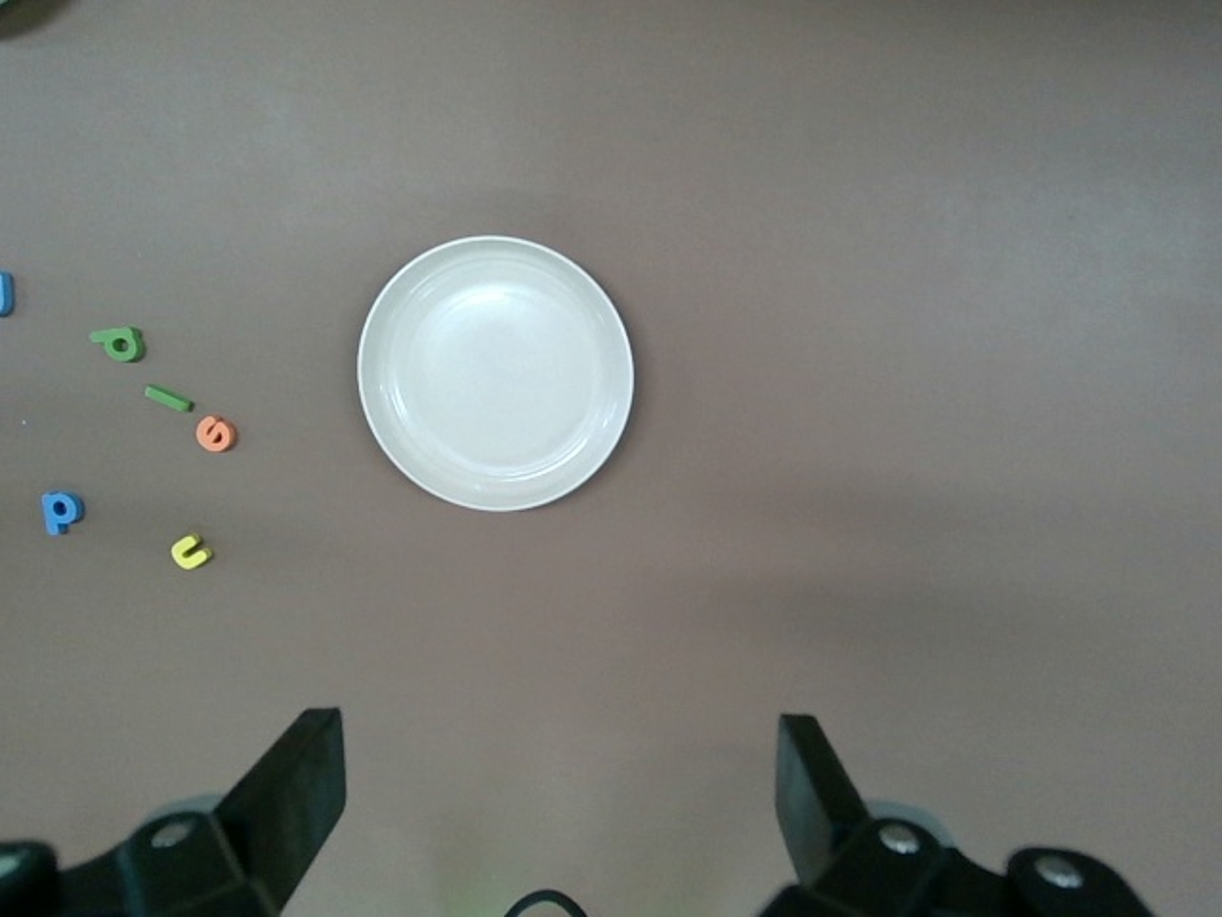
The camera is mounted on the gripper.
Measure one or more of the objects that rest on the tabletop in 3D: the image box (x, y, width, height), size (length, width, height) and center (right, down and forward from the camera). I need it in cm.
1. white plate: [359, 237, 275, 273]; [19.7, 19.4, 1.6]; [-8.5, -6.1, 55.2] cm

